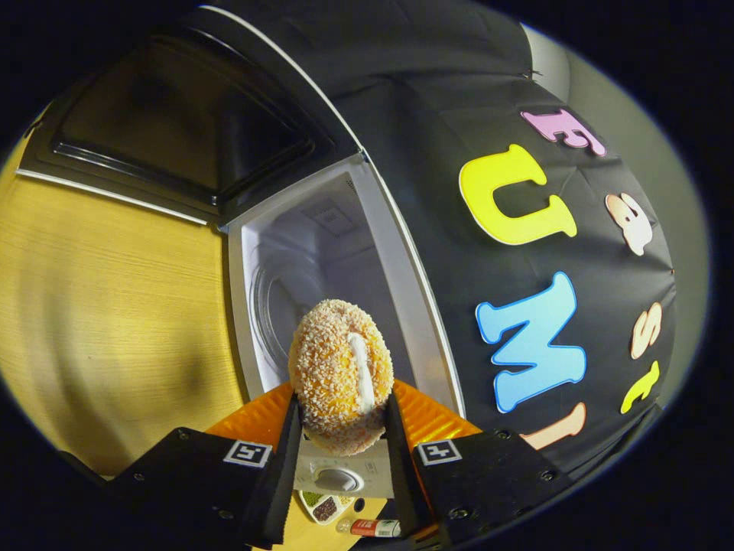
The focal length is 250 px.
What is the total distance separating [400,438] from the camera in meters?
0.078

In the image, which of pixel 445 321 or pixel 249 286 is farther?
pixel 445 321

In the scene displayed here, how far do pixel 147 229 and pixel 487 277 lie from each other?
2.057ft

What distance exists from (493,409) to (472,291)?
34.9 cm

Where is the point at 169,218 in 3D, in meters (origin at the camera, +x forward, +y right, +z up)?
(0.223, -0.242, 0.083)

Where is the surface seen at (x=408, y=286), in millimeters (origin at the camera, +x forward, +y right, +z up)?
(197, 34, -10)

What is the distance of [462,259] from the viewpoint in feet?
1.782

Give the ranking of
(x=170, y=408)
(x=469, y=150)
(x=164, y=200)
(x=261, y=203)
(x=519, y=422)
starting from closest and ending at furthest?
(x=170, y=408)
(x=164, y=200)
(x=261, y=203)
(x=519, y=422)
(x=469, y=150)

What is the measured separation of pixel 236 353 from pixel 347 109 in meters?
0.828

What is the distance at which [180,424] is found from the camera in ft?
0.464

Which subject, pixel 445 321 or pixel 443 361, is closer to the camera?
pixel 443 361

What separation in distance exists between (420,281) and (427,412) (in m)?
0.119

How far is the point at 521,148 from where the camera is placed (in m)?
0.517

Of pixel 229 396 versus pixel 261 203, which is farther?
pixel 261 203

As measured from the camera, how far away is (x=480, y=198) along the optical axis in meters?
0.540

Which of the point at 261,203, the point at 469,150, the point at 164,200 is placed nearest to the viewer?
the point at 164,200

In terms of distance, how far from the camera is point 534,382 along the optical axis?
1.483ft

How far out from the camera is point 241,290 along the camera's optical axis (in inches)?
10.42

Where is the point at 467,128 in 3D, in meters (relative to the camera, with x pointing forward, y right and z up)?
(0.564, 0.314, 0.491)

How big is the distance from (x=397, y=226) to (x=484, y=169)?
0.512m

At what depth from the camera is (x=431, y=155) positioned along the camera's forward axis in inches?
22.93

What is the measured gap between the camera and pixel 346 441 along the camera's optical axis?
9.9cm

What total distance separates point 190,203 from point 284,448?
0.947ft
